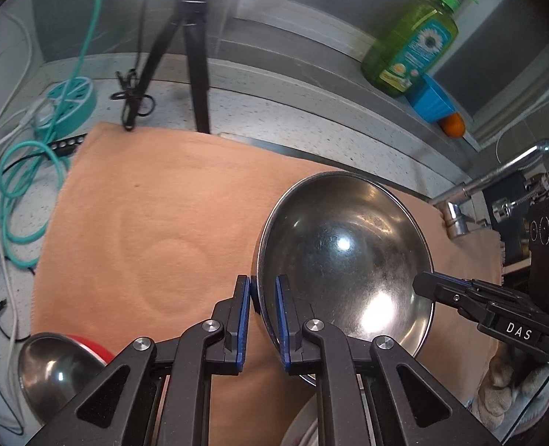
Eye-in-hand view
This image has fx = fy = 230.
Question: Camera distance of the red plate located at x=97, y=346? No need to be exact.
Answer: 12 cm

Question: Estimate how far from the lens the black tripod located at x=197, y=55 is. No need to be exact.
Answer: 16 cm

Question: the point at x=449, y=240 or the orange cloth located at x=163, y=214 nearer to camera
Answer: the orange cloth located at x=163, y=214

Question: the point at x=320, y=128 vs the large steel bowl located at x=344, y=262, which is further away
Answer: the point at x=320, y=128

